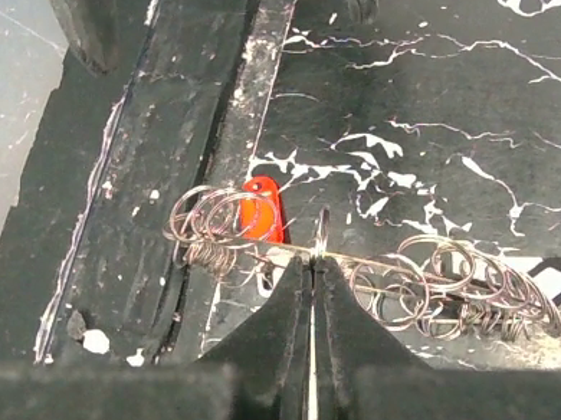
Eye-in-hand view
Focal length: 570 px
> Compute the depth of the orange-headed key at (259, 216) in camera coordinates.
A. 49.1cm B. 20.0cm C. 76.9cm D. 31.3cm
D. 31.3cm
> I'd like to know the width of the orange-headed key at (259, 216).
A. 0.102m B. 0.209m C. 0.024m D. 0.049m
C. 0.024m
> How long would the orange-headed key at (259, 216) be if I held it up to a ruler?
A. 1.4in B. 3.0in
A. 1.4in
